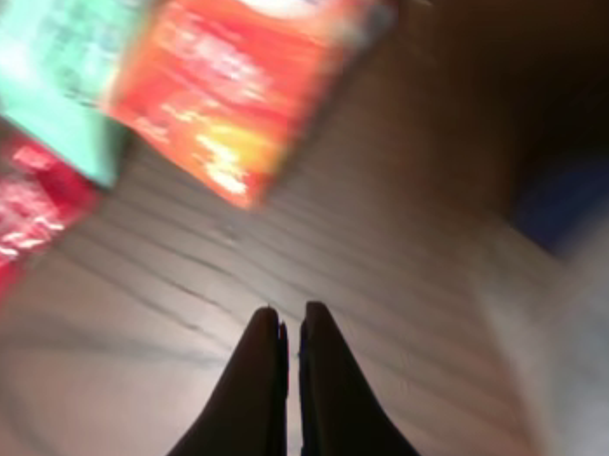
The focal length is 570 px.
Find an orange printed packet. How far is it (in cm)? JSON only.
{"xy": [274, 9], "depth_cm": 15.1}
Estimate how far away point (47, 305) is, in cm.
19.9
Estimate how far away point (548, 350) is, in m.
0.090
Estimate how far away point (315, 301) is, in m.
0.181
